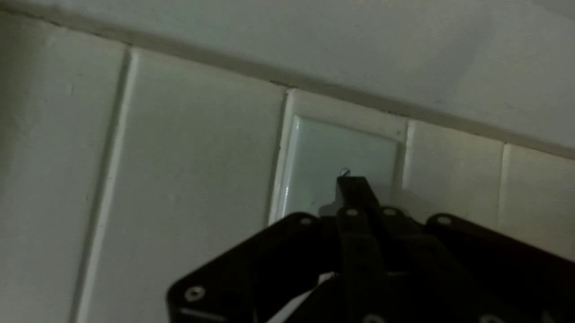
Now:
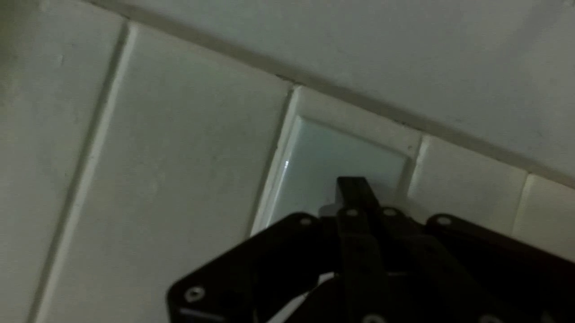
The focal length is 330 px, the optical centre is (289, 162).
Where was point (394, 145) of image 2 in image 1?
[384, 132]
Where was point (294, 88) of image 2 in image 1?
[289, 91]
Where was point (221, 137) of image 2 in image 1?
[228, 144]
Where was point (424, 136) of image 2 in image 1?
[409, 121]
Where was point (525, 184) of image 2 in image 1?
[503, 154]
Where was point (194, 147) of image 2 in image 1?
[205, 157]
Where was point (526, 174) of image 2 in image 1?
[503, 144]
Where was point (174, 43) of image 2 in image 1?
[174, 63]
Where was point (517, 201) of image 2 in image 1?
[499, 170]
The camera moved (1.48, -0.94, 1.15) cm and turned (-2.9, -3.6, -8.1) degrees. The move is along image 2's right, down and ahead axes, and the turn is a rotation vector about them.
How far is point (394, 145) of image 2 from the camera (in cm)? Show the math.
Match in image 1: (384, 132)
Lens distortion: small
With the camera's turn undone = (384, 132) rotated by (2.9, 3.6, 8.1) degrees = (412, 130)
Parallax in x = 412 - 394 = 18 px
Pixels from centre = 412 - 289 = 123 px
Depth = (focal length * move right - pixels from centre * move ahead) / parallax = (330 * 1.48 - 123 * 1.15) / 18 = (488.4 - 141.45) / 18 = 346.95 / 18 = 19.3 cm
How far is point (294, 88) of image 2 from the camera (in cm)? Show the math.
Match in image 1: (289, 91)
Lens distortion: small
With the camera's turn undone = (289, 91) rotated by (2.9, 3.6, 8.1) degrees = (321, 75)
Parallax in x = 321 - 294 = 27 px
Pixels from centre = 321 - 289 = 32 px
Depth = (focal length * move right - pixels from centre * move ahead) / parallax = (330 * 1.48 - 32 * 1.15) / 27 = (488.4 - 36.8) / 27 = 451.6 / 27 = 16.7 cm
